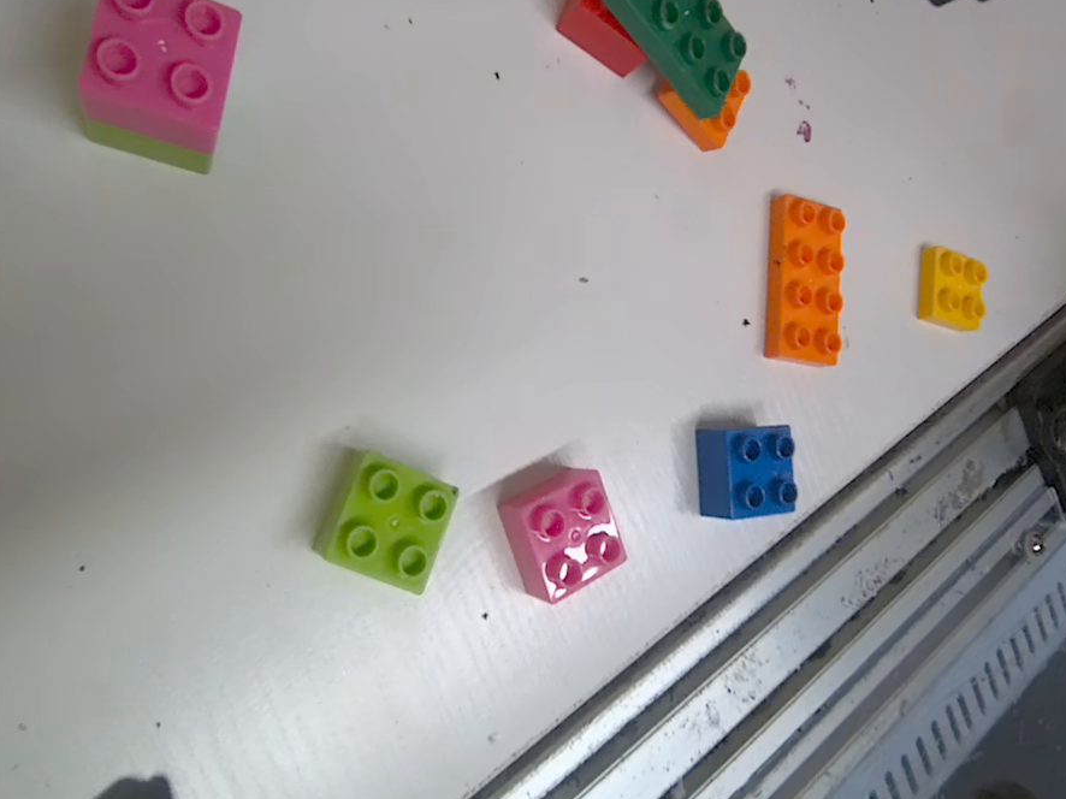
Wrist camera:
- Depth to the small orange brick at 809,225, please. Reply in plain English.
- It's roughly 32.9 centimeters from the lens.
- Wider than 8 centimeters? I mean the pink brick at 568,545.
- No.
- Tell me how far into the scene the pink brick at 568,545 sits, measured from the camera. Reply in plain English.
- It's about 26.2 centimeters away.
